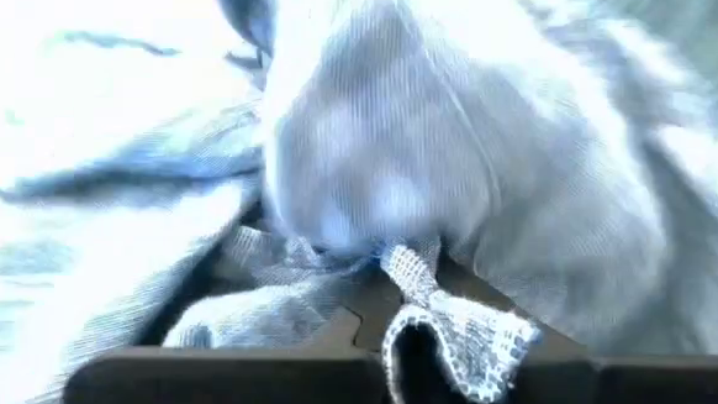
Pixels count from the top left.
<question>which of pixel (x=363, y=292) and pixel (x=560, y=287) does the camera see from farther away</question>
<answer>pixel (x=560, y=287)</answer>
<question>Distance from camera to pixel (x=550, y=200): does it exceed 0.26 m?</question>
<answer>no</answer>
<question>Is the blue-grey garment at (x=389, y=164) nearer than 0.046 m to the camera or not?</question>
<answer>no</answer>
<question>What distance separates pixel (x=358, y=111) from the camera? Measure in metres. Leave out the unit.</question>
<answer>0.095</answer>
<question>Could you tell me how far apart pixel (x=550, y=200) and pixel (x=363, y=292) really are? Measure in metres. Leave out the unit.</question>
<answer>0.060</answer>
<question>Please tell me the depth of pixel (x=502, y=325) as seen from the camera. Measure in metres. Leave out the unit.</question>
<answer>0.063</answer>
